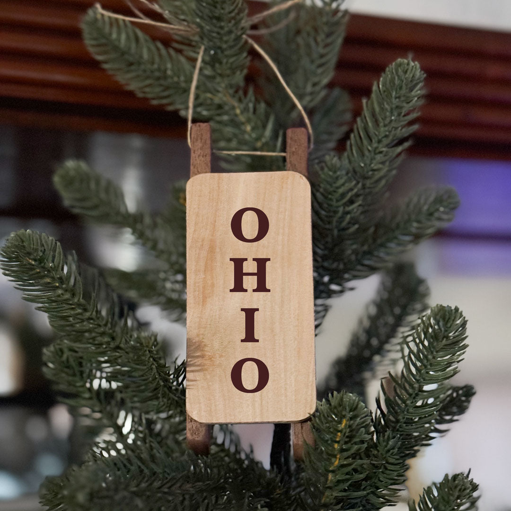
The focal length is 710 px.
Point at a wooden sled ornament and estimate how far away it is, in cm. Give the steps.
Pixel: (250, 295)
Edge pixels: (206, 123), (250, 420)
Apparent size = √((250 − 206)² + (420 − 123)²) = 300 px
Physical size ≈ 11.5 cm
Depth = focal length × physical size / apparent size = 710 × 11.5 / 300 = 27.2 cm
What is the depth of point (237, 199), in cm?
27.7
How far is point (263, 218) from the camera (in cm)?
27.5
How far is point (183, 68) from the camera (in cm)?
31.7
